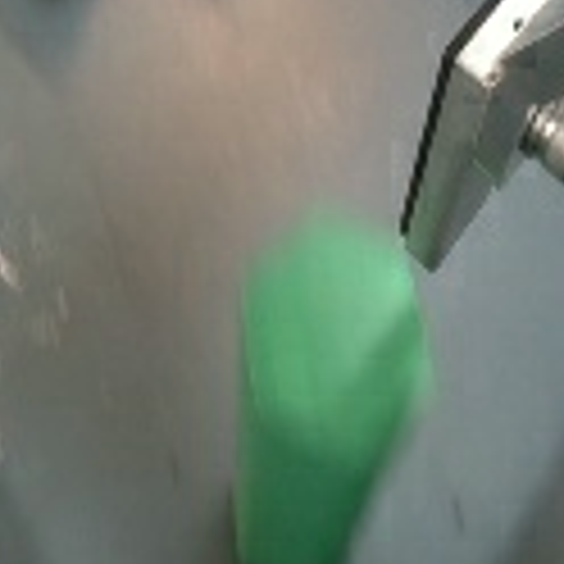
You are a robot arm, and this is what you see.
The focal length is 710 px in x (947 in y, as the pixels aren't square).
3D dist the spot at (65, 184) to the spot at (188, 115) - 5.5 cm
the spot at (466, 347) distance from viewpoint - 26.2 cm
the spot at (65, 184) distance from lens - 27.4 cm
the spot at (443, 429) vs the spot at (188, 115) closest - the spot at (443, 429)
the spot at (129, 484) camera range - 23.4 cm
